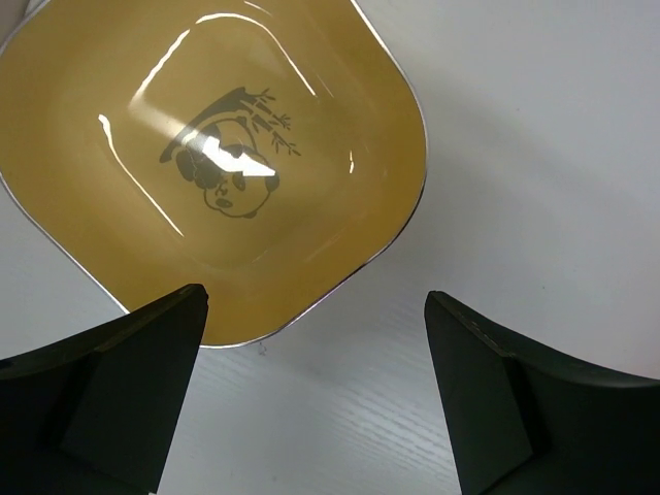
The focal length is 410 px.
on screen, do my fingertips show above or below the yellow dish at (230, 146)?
below

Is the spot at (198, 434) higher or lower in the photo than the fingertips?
lower

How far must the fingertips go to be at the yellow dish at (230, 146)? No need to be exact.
8 cm

